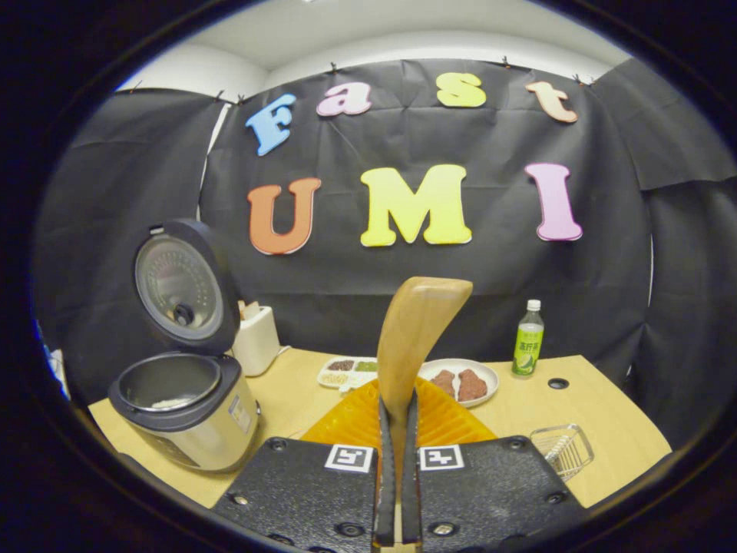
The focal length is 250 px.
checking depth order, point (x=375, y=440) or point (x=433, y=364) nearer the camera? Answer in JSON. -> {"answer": "point (x=375, y=440)"}
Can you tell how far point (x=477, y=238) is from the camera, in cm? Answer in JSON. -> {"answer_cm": 67.6}
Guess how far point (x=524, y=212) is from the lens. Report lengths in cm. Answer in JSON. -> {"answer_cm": 61.3}
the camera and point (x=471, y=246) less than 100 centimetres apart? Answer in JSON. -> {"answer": true}
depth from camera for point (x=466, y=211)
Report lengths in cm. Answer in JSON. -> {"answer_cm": 68.5}
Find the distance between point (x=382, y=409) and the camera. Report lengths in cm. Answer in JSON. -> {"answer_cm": 9.0}
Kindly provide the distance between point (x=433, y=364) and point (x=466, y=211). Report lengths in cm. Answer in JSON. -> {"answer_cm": 51.0}
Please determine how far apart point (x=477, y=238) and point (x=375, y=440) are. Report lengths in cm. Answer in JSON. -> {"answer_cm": 71.5}
